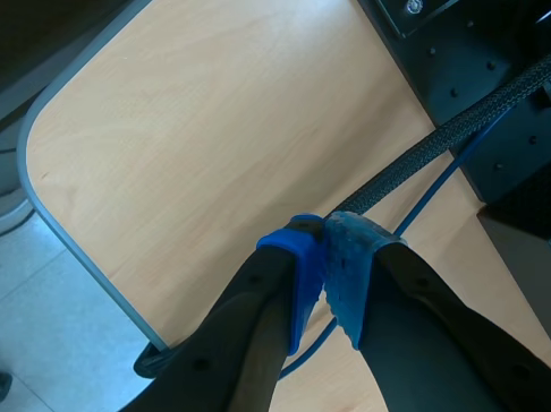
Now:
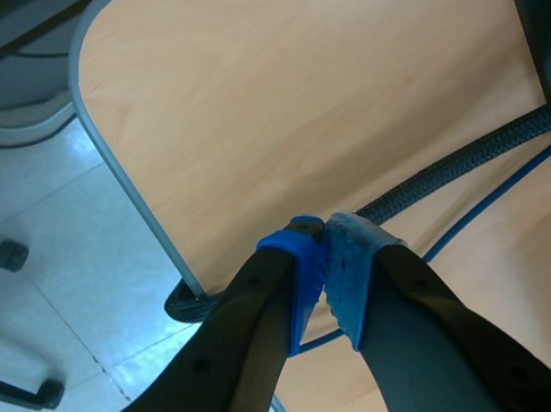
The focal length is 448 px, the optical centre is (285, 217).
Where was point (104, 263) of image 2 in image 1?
[87, 342]
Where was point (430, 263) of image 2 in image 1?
hidden
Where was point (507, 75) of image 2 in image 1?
[399, 114]
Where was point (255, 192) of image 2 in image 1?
[199, 247]
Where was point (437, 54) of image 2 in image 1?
[336, 106]
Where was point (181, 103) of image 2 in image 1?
[122, 179]
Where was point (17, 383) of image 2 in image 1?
out of view
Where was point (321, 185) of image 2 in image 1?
[257, 231]
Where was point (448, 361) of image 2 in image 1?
on the gripper
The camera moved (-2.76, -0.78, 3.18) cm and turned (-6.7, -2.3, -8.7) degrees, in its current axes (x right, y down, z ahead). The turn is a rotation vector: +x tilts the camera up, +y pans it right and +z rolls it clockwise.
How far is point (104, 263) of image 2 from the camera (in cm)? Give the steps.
Same point in image 1: (87, 342)
Lens distortion: small
With the camera's turn undone = (87, 342) rotated by (6.7, 2.3, 8.7) degrees = (100, 257)
Shift in y = 257 - 263 = -6 px, too small to triangulate
Depth ≈ 105.7 cm
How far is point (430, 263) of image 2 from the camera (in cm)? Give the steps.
Same point in image 1: hidden, so can't triangulate
Depth ≈ 29.2 cm
